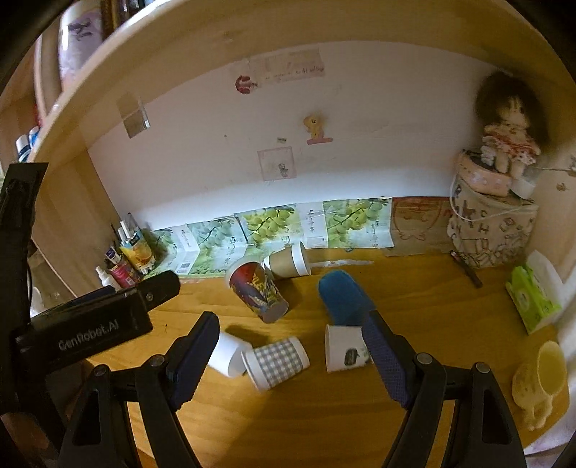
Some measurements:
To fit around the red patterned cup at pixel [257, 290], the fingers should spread seven centimetres.
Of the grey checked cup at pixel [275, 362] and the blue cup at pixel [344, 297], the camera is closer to the grey checked cup.
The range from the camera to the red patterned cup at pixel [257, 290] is thirty-seven centimetres.
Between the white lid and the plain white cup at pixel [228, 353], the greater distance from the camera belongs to the white lid.
